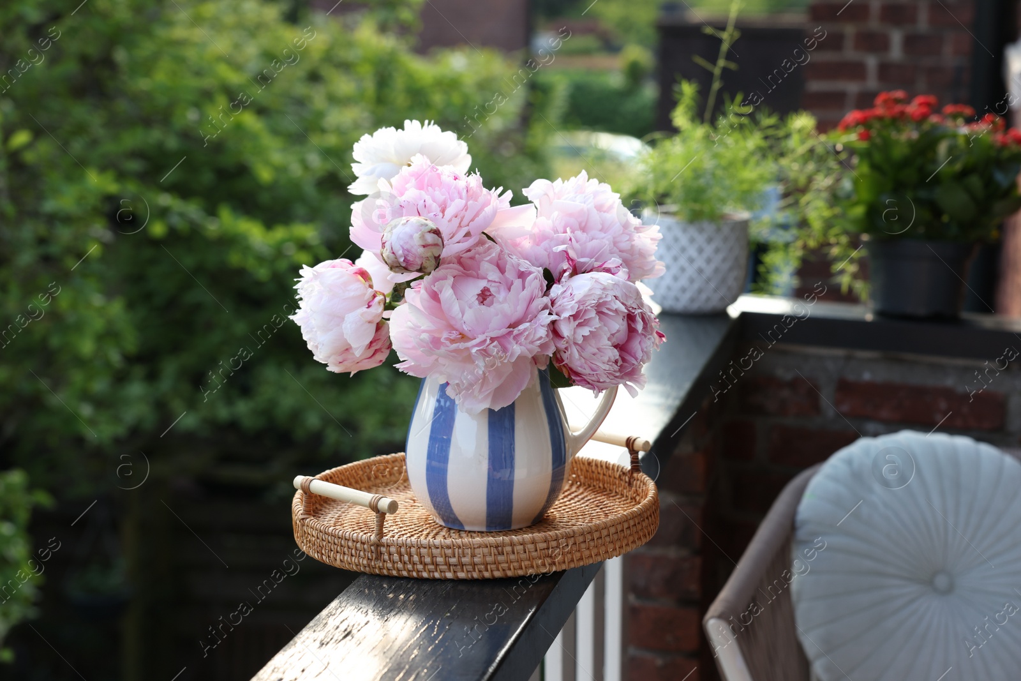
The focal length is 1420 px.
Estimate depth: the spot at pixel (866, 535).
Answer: 168.8 cm.
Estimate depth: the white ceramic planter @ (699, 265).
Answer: 204.5 cm.
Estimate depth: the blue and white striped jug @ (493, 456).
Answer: 117.6 cm.
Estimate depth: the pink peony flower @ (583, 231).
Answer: 114.8 cm.
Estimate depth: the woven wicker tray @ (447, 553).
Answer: 114.0 cm.
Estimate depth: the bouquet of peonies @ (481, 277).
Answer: 110.5 cm.
